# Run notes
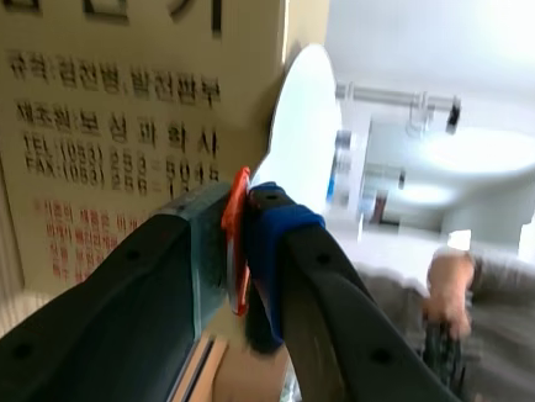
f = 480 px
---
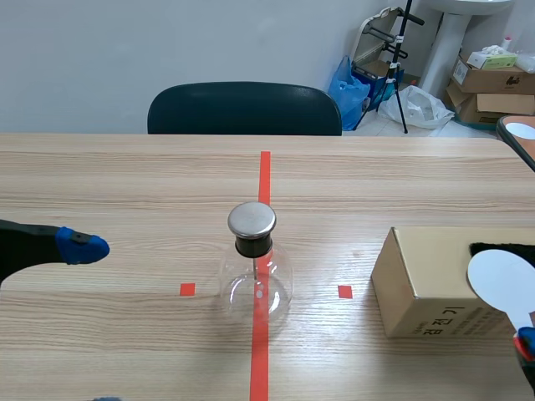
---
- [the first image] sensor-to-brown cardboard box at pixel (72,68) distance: 151 mm
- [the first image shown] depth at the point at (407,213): 2658 mm
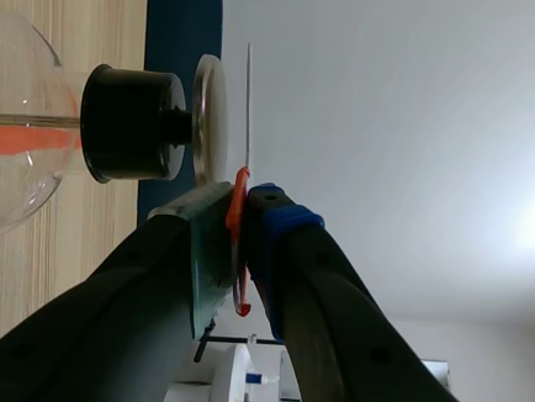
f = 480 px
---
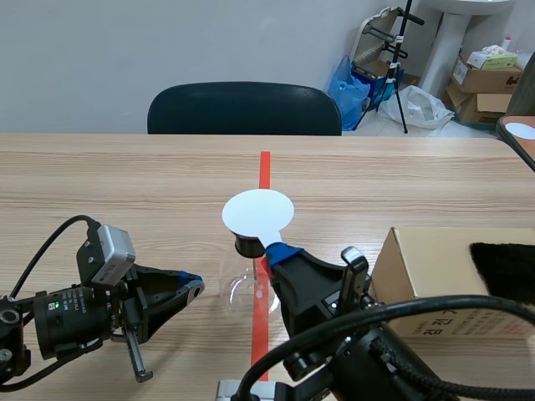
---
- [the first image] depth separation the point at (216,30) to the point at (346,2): 1745 mm
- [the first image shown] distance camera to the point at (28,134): 167 mm
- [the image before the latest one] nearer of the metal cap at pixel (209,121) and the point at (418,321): The metal cap at pixel (209,121)
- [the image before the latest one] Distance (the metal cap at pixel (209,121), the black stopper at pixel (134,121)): 23 mm
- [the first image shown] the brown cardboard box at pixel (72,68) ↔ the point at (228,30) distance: 53 mm
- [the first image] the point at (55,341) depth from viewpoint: 62 mm
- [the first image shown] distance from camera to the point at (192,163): 155 mm
